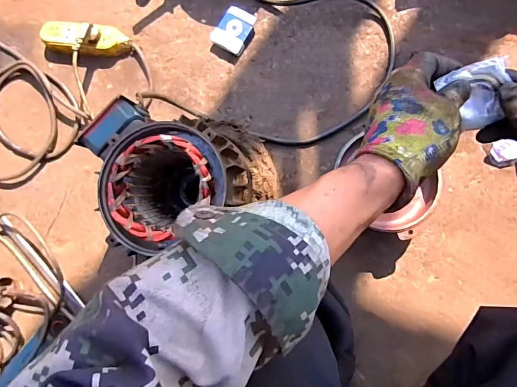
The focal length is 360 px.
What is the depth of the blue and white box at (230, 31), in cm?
74.1
